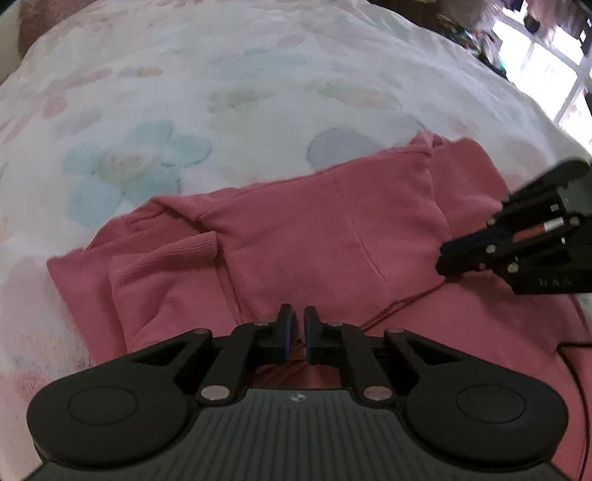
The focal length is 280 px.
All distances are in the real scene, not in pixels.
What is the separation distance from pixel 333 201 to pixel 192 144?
146mm

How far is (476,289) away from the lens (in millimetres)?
166

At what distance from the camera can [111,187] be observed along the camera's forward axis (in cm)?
19.9

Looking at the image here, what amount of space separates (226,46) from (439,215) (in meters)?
0.467

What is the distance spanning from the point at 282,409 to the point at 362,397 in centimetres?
1.9

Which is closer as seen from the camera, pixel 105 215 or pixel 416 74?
pixel 105 215

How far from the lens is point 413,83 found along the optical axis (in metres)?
0.377

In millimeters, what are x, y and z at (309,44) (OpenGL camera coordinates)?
(26, 394, -434)

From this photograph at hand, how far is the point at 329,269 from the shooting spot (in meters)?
0.161

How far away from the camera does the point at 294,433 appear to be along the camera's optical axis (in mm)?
48

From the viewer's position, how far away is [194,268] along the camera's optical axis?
16.0 cm

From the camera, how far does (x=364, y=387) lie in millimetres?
62

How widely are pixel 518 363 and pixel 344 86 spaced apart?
1.184ft

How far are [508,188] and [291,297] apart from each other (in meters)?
0.271

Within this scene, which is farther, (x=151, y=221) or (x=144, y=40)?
(x=144, y=40)

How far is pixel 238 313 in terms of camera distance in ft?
0.484

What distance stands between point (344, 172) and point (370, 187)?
0.023 metres

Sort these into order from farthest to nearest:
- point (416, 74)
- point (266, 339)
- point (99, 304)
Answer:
point (416, 74), point (99, 304), point (266, 339)

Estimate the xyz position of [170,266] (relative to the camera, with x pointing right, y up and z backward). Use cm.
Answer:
(-7.5, -1.2, -15.6)

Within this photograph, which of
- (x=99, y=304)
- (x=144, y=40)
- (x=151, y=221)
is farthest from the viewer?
(x=144, y=40)

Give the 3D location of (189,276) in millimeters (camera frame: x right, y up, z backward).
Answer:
(-63, -17, -157)

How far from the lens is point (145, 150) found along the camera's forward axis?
22.7cm

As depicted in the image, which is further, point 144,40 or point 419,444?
point 144,40
